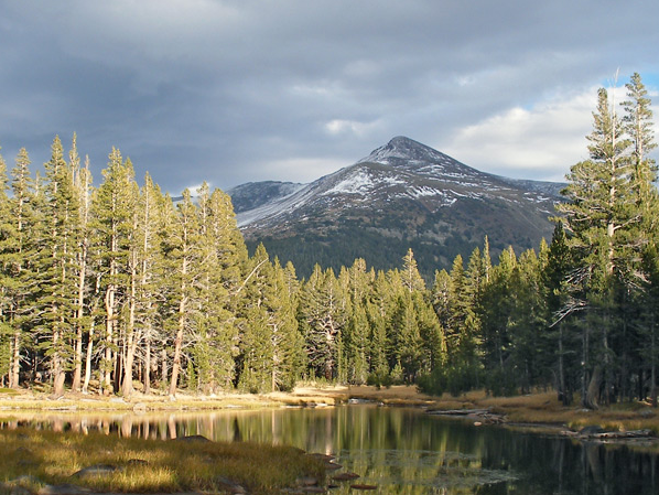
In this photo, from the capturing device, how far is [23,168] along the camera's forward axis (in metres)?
59.0

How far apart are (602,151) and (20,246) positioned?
143ft

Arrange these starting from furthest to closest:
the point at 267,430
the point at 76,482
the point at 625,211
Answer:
the point at 625,211
the point at 267,430
the point at 76,482

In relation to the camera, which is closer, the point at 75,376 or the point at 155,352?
the point at 75,376

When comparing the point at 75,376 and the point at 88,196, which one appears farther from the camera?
the point at 88,196

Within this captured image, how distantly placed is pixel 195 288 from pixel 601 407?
35.4 meters

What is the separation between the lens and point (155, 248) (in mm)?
62202

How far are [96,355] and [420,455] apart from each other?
120ft

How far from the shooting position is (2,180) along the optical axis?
54610mm

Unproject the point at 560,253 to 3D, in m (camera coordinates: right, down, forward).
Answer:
(17.26, 0.57, 56.78)

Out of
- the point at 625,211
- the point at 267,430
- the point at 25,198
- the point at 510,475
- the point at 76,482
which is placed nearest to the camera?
the point at 76,482

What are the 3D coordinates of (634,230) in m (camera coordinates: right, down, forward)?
(20.16, -0.95, 50.97)

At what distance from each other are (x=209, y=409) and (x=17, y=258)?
19693 mm

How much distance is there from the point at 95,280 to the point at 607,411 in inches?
1673

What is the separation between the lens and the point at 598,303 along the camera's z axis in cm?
5006

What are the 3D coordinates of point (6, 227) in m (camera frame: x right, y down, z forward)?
(-24.94, -1.62, 52.08)

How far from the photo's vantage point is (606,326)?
164 feet

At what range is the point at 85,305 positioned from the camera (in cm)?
6109

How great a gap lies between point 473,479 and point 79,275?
4198 centimetres

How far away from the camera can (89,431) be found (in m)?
31.0

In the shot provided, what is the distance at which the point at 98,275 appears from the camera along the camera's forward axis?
5829cm

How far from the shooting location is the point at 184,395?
209ft

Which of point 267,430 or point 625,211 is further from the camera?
point 625,211
